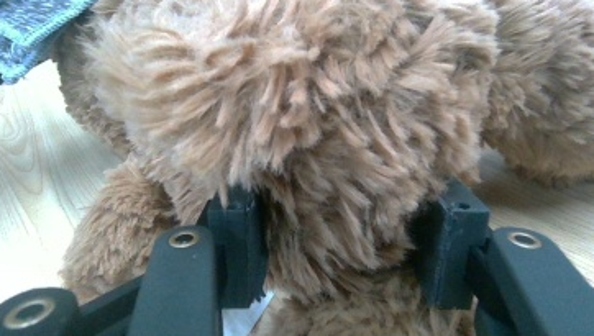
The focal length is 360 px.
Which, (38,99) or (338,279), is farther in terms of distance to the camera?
(38,99)

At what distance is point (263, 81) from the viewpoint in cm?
7.4

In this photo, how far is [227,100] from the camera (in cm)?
7.6

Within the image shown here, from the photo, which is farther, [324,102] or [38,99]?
[38,99]

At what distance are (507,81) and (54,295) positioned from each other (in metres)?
0.12

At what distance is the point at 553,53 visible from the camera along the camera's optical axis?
10.4 centimetres

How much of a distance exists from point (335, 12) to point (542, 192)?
12.3cm

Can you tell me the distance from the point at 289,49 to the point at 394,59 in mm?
22

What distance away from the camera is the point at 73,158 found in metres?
0.27

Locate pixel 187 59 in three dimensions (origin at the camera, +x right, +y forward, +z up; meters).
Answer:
(-0.024, 0.077, 0.024)

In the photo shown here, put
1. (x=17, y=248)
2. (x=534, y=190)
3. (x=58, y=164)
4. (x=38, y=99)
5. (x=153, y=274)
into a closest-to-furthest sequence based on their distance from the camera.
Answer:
(x=153, y=274) → (x=534, y=190) → (x=17, y=248) → (x=58, y=164) → (x=38, y=99)

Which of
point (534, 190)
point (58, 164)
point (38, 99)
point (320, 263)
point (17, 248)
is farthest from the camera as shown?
point (38, 99)

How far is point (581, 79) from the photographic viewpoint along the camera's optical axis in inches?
4.03

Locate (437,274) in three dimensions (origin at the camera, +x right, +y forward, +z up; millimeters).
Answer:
(31, 78, -23)

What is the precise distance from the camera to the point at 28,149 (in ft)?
1.00

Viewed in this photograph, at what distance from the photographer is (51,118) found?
33.7 centimetres

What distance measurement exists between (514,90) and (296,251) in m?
0.08

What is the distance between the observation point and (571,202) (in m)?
0.14

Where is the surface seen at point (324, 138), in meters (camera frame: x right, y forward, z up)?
(0.006, 0.076, 0.006)

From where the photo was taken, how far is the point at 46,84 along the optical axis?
0.41m

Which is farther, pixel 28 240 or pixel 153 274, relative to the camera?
pixel 28 240

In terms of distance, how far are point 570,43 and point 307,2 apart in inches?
3.19

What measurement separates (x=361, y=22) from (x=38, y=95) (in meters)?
0.43
